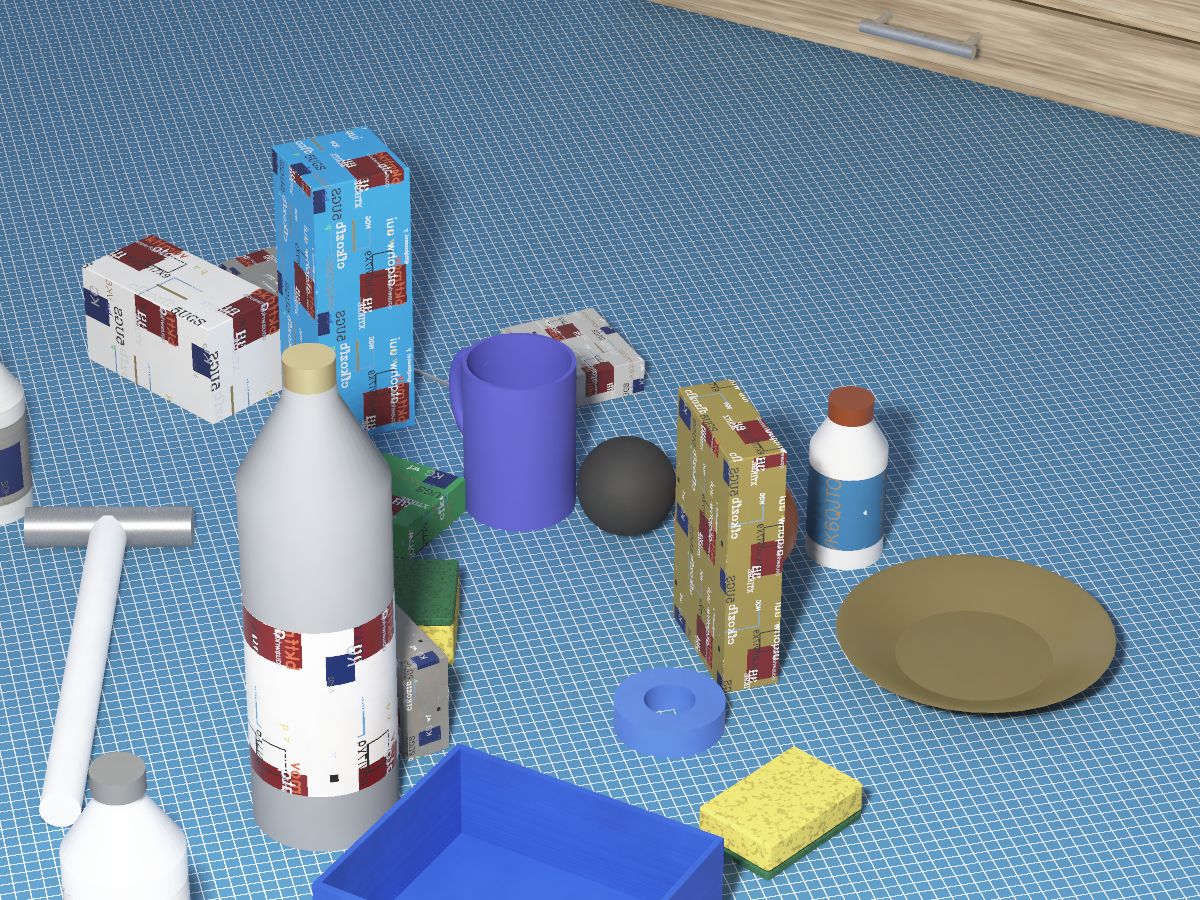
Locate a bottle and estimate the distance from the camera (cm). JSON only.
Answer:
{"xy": [847, 483], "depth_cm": 236.7}

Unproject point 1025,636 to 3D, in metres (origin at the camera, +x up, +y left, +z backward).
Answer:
(-0.119, -0.272, -2.331)

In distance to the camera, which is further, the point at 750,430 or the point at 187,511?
the point at 187,511

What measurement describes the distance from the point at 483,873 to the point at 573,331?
0.596m

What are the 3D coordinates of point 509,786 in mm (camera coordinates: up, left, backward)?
(-195, 53, -2116)

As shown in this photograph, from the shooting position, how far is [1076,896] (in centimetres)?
211.3

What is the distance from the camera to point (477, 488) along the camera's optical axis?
243.6 centimetres

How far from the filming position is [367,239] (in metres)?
2.460

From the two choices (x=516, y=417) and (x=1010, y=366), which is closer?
(x=516, y=417)

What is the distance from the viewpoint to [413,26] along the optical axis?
10.215ft

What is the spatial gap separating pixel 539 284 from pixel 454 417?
0.863 feet

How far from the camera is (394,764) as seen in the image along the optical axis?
2.149 meters

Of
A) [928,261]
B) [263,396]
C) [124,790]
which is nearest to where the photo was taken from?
[124,790]

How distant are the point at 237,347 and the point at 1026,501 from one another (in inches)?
21.91

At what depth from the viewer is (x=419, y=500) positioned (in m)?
2.421

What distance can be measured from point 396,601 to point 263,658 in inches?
8.95

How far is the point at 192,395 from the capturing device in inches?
100.64

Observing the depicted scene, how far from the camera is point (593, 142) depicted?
9.613 feet
